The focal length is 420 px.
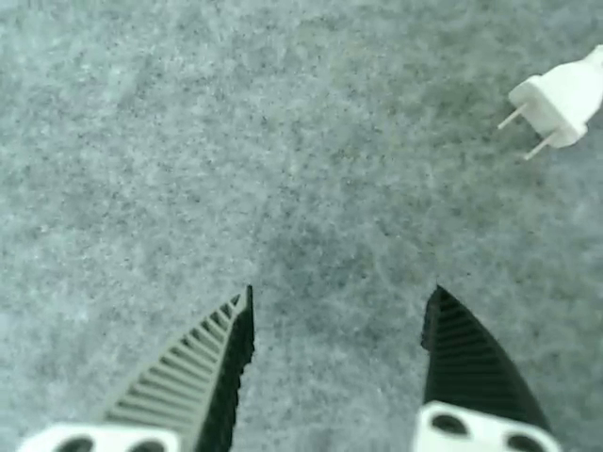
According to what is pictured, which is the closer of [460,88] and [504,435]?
[504,435]

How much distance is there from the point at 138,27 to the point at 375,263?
11.2 cm

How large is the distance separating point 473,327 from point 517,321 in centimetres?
4.7

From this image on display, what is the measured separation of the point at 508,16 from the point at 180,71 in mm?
110

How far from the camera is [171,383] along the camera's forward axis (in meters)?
0.087

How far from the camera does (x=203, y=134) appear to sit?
0.466ft

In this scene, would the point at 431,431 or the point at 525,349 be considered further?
the point at 525,349

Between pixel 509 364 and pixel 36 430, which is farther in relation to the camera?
pixel 36 430

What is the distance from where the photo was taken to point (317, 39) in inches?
5.57

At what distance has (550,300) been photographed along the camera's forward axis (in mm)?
142

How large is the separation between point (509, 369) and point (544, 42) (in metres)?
0.111

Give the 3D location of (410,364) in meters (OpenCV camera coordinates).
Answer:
(0.037, 0.046, 0.143)

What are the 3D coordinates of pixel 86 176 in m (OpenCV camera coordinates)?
(-0.072, -0.017, 0.144)

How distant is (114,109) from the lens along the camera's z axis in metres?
0.143

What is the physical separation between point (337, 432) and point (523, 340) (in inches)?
2.72

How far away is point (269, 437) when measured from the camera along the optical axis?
0.143m

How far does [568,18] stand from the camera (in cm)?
14.1

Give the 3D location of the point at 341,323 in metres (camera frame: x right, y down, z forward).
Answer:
(0.014, 0.033, 0.143)

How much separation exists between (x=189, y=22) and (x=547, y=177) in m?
0.129

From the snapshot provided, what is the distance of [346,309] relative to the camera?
0.468 ft

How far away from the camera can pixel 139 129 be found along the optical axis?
0.143 meters
